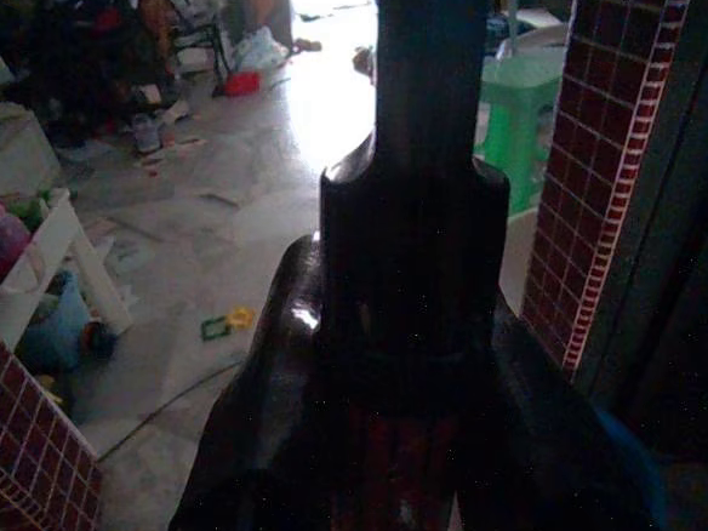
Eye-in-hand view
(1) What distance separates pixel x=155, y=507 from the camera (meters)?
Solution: Somewhere near 0.912 m.
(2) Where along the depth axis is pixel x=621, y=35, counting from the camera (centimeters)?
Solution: Maybe 56.4 cm.
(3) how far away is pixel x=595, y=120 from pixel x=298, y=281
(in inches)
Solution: 26.2 in
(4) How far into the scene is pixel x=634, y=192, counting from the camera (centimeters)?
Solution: 61.6 cm.
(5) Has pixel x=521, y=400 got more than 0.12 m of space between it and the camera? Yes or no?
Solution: no
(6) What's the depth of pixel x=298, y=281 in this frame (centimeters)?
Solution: Close to 7.8 cm.
